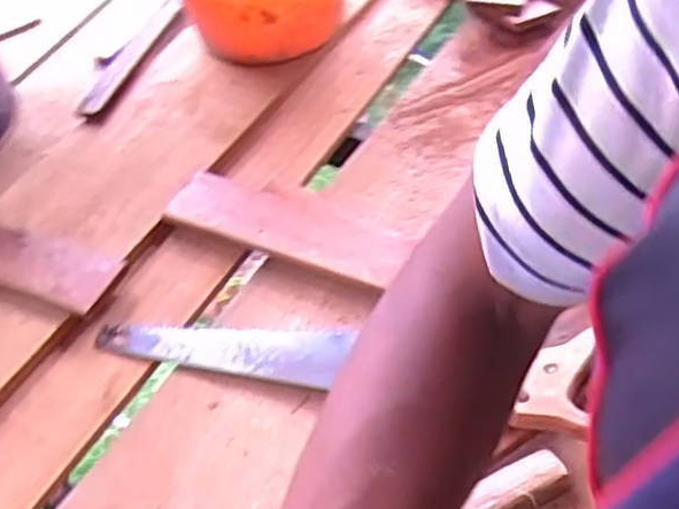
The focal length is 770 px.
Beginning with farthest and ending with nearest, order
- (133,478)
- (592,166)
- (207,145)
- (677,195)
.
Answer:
1. (207,145)
2. (133,478)
3. (592,166)
4. (677,195)

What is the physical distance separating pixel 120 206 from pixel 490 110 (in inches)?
16.26

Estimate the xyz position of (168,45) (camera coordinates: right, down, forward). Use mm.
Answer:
(-206, -247, 963)

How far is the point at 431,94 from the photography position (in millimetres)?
900

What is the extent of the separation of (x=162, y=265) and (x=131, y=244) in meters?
0.040

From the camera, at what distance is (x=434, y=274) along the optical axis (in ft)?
1.075

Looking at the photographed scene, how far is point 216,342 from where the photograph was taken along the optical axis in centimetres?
68.8

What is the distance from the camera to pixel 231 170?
2.665 feet

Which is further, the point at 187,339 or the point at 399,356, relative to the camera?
the point at 187,339

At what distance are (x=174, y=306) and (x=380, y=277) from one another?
8.04 inches

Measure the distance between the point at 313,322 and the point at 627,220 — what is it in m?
0.447

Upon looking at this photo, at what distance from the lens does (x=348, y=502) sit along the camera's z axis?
29.3cm

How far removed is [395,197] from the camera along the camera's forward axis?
2.605ft

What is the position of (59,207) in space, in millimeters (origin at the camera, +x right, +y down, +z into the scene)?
(-286, -45, 797)

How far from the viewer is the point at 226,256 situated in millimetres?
761

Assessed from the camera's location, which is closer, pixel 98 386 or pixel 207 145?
pixel 98 386

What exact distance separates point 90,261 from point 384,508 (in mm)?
516

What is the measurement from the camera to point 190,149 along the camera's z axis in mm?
856

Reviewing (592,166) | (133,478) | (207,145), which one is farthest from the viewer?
(207,145)

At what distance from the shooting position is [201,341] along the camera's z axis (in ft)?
2.257

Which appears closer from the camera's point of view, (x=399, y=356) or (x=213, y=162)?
(x=399, y=356)

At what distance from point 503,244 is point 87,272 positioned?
1.666 ft

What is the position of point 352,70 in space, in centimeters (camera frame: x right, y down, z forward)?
(1.5, -21.5, 94.8)
